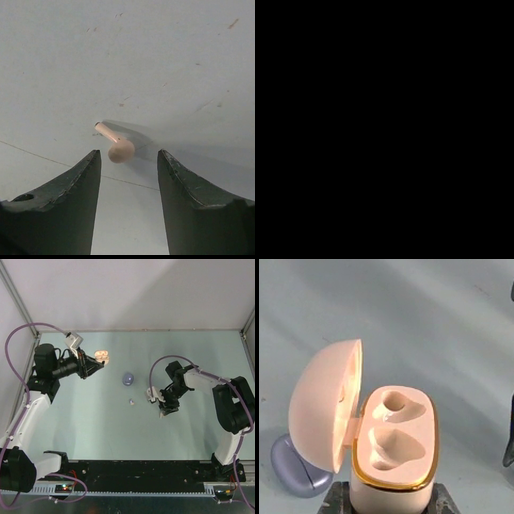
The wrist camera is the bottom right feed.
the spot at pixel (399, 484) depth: 107 millimetres.
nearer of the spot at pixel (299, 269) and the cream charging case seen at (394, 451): The cream charging case seen at (394, 451).
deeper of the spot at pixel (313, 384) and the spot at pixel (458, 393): The spot at pixel (458, 393).
